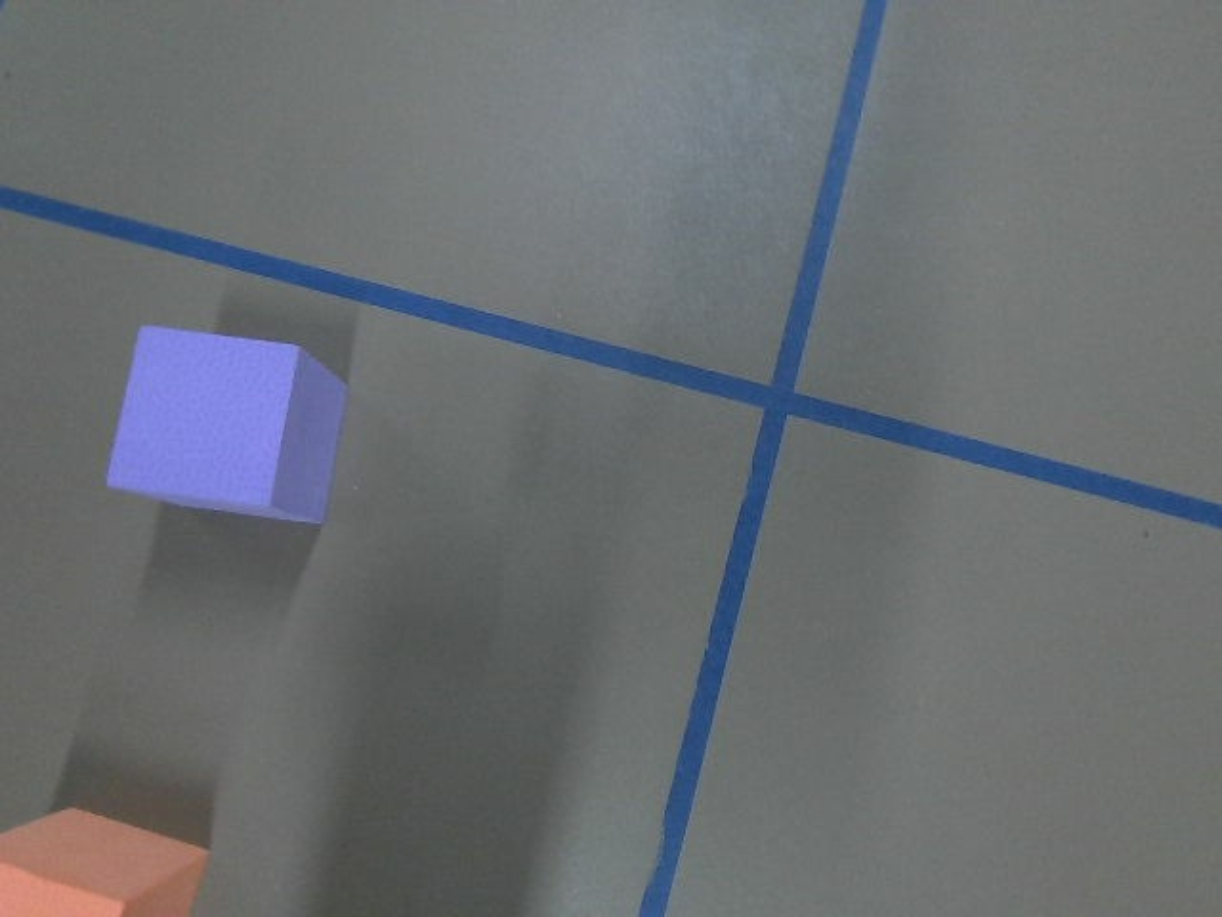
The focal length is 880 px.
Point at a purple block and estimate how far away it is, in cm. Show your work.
Location: (231, 421)
Edge pixels: (124, 404), (337, 442)
Apparent size = √((337 - 124)² + (442 - 404)²) = 216 px
Physical size ≈ 8.1 cm
Distance = focal length · physical size / apparent size = 880 · 8.1 / 216 = 33.0 cm
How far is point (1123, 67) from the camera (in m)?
0.411
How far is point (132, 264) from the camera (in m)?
0.396
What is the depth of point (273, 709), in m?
0.366
